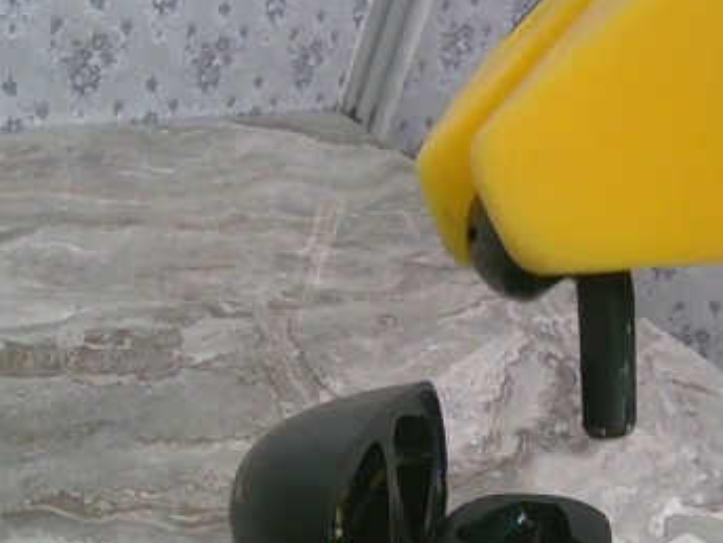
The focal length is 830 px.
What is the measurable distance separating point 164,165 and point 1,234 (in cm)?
15.4

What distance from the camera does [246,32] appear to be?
0.73m

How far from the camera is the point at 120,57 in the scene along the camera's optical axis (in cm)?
65.1

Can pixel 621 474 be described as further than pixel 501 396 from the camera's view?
No

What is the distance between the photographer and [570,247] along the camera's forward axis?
3.12 inches

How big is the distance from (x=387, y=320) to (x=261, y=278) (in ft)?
0.28

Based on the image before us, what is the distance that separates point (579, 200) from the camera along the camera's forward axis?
0.08 meters

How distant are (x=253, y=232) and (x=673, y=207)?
1.693 feet

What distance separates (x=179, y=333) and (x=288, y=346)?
0.06 meters

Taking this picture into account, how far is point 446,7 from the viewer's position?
82.2 centimetres

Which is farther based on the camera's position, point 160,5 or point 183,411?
point 160,5

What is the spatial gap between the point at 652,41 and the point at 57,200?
1.679 feet

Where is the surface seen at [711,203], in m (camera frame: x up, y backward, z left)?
(0.006, -0.071, -0.031)

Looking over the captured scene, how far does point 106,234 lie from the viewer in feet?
1.71

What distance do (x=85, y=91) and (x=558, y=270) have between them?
617 mm

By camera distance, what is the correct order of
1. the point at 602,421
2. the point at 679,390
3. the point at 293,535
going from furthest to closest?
the point at 679,390 → the point at 602,421 → the point at 293,535

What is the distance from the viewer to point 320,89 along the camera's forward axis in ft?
2.77

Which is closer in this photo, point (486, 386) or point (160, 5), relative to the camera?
point (486, 386)

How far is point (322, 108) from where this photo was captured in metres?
0.87

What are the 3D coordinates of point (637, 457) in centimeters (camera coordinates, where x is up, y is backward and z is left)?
(-11.6, -49.2, -17.3)

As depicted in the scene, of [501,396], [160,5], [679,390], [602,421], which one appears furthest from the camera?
[160,5]

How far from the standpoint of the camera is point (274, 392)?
446 mm

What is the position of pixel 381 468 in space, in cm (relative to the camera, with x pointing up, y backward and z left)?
(-1.7, -6.9, -0.2)
